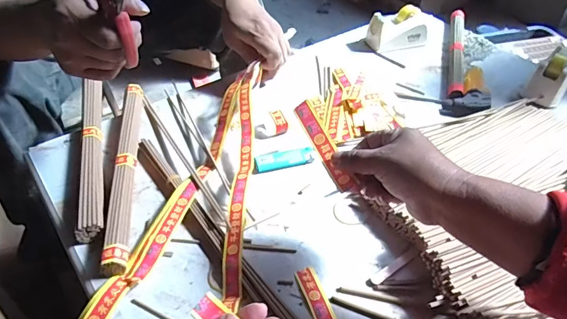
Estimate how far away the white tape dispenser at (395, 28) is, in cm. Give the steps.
Endpoints: (367, 29), (427, 29)
True size ≈ 11.1 cm
Apparent size = 427 − 367 = 60 px
Focal length ≈ 420 px
Depth = focal length × true size / apparent size = 420 × 11.1 / 60 = 77.7 cm
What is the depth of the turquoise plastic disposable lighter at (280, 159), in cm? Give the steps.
Endpoints: (254, 165), (314, 153)
True size ≈ 7.9 cm
Apparent size = √((314 − 254)² + (165 − 153)²) = 61 px
Depth = focal length × true size / apparent size = 420 × 7.9 / 61 = 54.4 cm
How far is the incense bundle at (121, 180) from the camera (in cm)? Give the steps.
Endpoints: (138, 84), (111, 276)
True size ≈ 24.1 cm
Apparent size = √((138 − 111)² + (276 − 84)²) = 194 px
Depth = focal length × true size / apparent size = 420 × 24.1 / 194 = 52.2 cm
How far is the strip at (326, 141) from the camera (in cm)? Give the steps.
Endpoints: (299, 104), (351, 190)
True size ≈ 9.6 cm
Apparent size = √((351 − 299)² + (190 − 104)²) = 100 px
Depth = focal length × true size / apparent size = 420 × 9.6 / 100 = 40.3 cm
